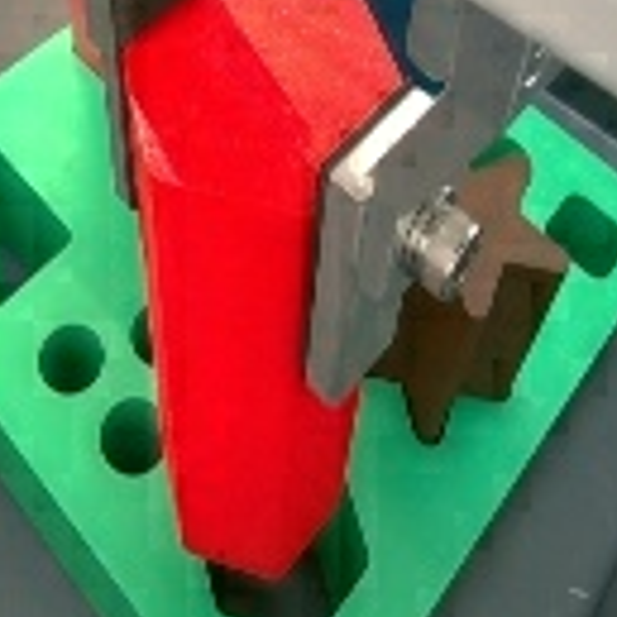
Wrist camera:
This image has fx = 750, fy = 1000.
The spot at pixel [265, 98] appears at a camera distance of 13.1 cm.
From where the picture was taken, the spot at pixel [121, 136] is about 14.7 cm away.
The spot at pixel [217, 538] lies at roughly 18.4 cm from the camera.
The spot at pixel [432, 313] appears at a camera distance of 22.9 cm.
